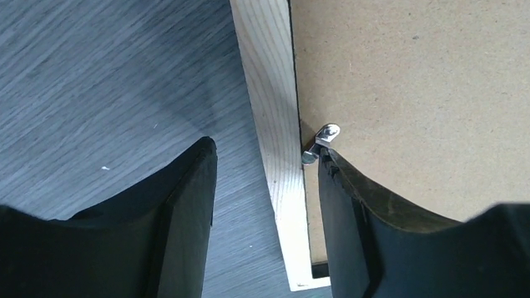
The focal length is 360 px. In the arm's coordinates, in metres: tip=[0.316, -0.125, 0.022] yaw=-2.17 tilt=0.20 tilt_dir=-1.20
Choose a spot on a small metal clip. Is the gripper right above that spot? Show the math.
Small metal clip: pixel (321, 143)
Going straight down, the gripper lands at: (267, 151)
Offset right in the picture ≈ 0.021 m
Offset up in the picture ≈ 0.006 m
Picture right, in the arm's axes = (cos(yaw), sin(yaw)) = (cos(-2.17), sin(-2.17)) = (-0.564, -0.826)
Picture up, in the arm's axes = (-sin(yaw), cos(yaw)) = (0.826, -0.564)
Move = offset right × picture right + offset up × picture up = 0.021 × (-0.564, -0.826) + 0.006 × (0.826, -0.564) = (-0.007, -0.021) m
New position = tip + move = (0.316, -0.125) + (-0.007, -0.021) = (0.309, -0.146) m
Distance to move = √((-0.007)² + (-0.021)²) = 0.022 m
Lined up (within 0.02 m)? 0.022 ≥ 0.02, so no
